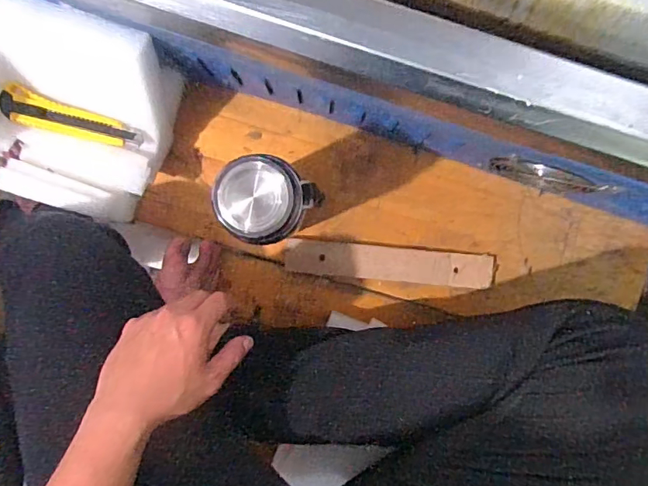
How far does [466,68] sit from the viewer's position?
0.37 meters

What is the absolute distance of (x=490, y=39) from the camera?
1.242ft

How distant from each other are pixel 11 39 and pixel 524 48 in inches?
19.20

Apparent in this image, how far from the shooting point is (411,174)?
0.63m

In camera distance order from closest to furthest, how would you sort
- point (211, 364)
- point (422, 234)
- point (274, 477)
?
point (211, 364), point (274, 477), point (422, 234)

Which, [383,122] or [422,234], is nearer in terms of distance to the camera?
[383,122]

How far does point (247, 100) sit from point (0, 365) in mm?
451

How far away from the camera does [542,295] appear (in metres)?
0.64

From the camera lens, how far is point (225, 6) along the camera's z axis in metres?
0.37

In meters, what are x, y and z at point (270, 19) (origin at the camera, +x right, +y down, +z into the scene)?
(-0.039, -0.166, 0.367)

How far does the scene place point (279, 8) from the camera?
370 millimetres

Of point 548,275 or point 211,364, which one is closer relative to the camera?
point 211,364

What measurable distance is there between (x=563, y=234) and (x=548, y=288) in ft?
0.24

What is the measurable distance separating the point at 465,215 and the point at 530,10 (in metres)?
0.31

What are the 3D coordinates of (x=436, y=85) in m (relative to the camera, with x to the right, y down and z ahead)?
(0.087, -0.122, 0.381)

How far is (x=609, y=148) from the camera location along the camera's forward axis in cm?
38.8

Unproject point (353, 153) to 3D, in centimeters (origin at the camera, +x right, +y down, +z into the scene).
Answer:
(3.8, -11.4, 62.8)

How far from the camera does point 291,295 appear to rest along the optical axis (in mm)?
641

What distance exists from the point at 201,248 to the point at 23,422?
12.49 inches

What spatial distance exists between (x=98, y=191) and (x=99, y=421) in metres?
0.31

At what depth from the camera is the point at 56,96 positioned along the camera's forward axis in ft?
1.79

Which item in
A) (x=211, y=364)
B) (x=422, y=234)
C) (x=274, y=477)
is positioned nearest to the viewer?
(x=211, y=364)

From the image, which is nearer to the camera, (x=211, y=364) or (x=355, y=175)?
(x=211, y=364)
